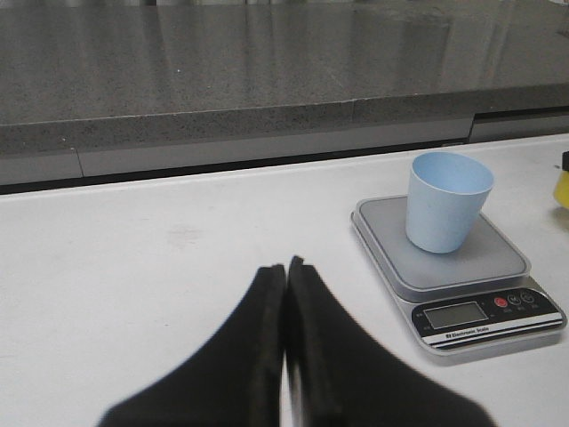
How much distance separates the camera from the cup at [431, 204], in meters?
0.404 meters
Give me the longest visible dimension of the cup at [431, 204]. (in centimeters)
10.2 centimeters
